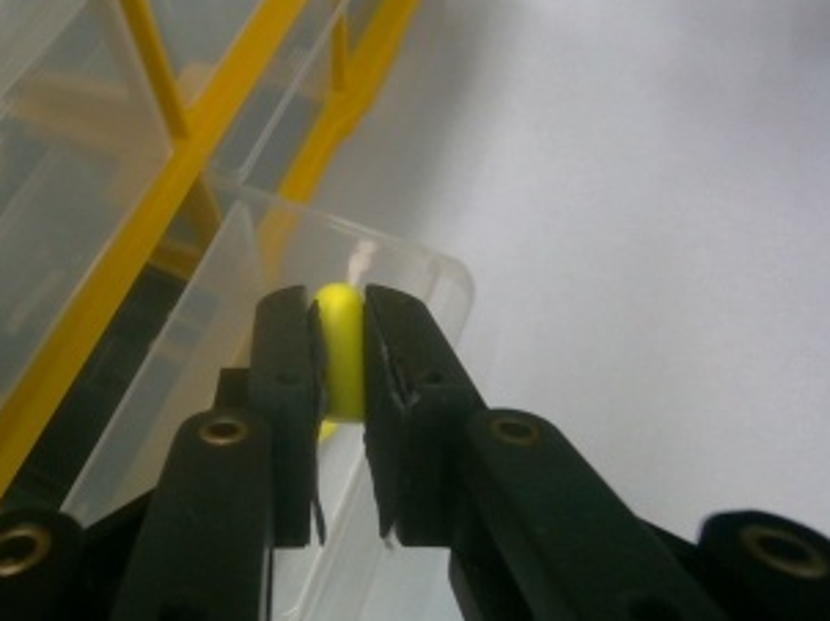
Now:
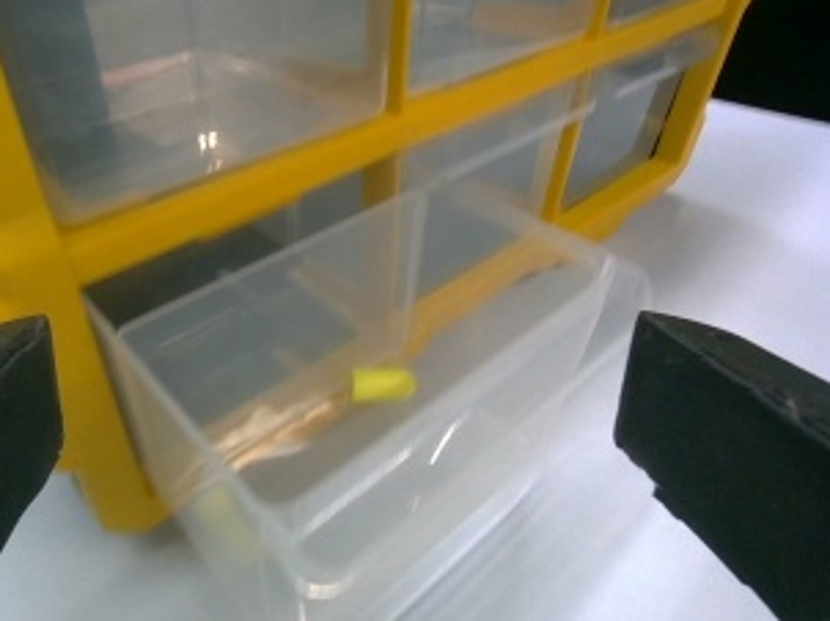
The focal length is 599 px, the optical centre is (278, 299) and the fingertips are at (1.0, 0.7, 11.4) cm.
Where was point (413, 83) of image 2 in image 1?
[188, 95]
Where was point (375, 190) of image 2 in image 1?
[202, 221]
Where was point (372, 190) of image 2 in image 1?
[200, 222]
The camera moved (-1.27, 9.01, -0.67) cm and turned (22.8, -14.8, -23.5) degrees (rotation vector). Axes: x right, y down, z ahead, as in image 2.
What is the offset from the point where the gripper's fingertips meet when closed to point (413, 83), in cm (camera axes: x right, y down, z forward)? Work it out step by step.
Match in image 1: (188, 95)
Lens distortion: small
Without the rotation = (188, 95) rotated by (-22.8, 14.8, 23.5) degrees = (379, 349)
Disparity in y = 349 - 83 = 266 px
Pixels from centre = 349 - 299 = 50 px
Depth = (focal length · move down - pixels from centre · move ahead) / disparity = (599 · 9.01 - 50 · (-0.67)) / 266 = (5396.99 - (-33.5)) / 266 = 5430.49 / 266 = 20.4 cm
Right of the camera = (x - centre x) · depth / focal length = (413 - 278) · 20.4 / 599 = 4.6 cm
Down from the camera = (y - centre y) · depth / focal length = (83 - 299) · 20.4 / 599 = -7.4 cm
Offset = (right, down, depth) - fingertips = (4.6, -7.4, 20.4) - (1.0, 0.7, 11.4) = (3.6, -8.1, 9.0) cm
If I closed now, would that point be between the fingertips? no
